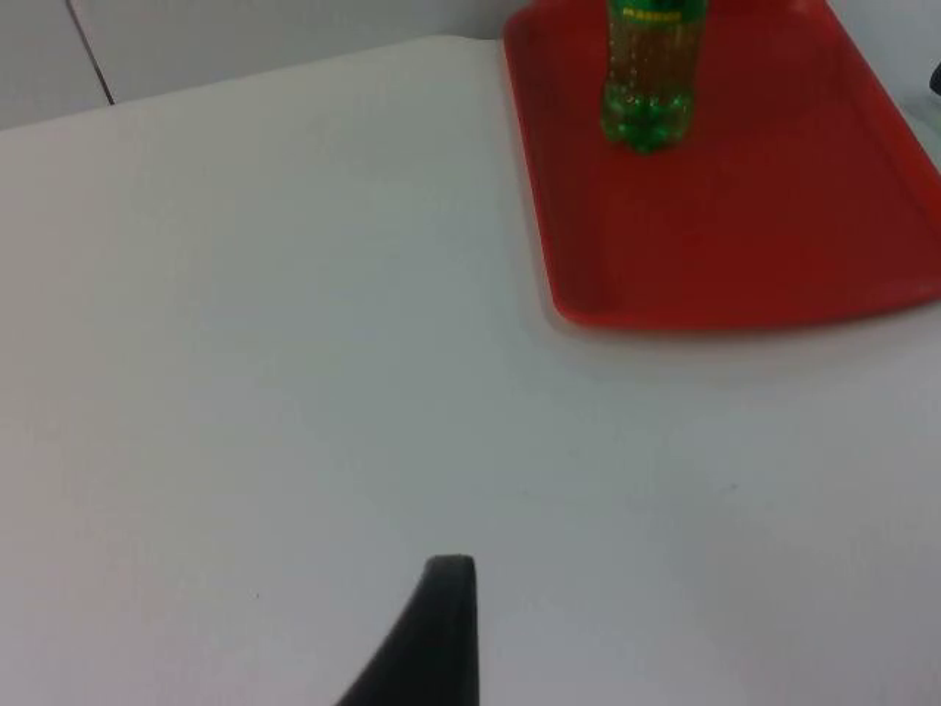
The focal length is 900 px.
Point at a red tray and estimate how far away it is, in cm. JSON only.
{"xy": [791, 214], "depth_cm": 57.6}
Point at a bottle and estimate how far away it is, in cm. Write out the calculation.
Pixel: (655, 36)
Opposite edges: (608, 72), (695, 77)
Span in the image = sqrt((695 - 608)**2 + (77 - 72)**2) = 87 px
True span ~ 5.6 cm
Distance = focal length * true span / span in the image = 900 * 5.6 / 87 = 57.9 cm
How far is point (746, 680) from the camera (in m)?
0.393
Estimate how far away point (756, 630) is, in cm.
40.7
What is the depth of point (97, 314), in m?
0.560
